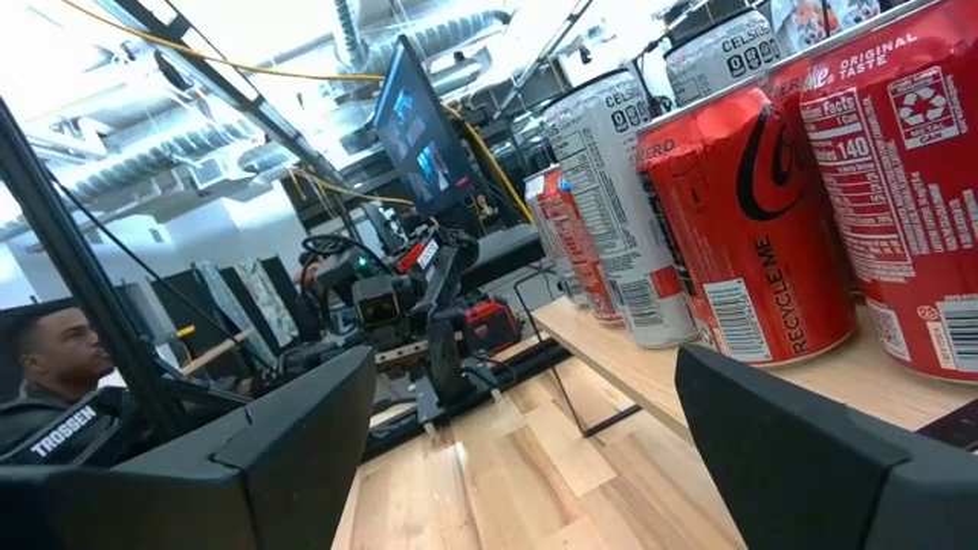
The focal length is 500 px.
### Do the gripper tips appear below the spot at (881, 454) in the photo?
no

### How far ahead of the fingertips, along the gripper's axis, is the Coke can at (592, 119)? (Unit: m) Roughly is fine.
0.17

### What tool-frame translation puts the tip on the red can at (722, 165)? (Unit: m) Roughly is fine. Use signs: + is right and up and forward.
+0.08, +0.03, +0.10

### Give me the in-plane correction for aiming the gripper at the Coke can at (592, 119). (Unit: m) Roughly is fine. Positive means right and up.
+0.04, +0.04

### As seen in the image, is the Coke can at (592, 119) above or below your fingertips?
above

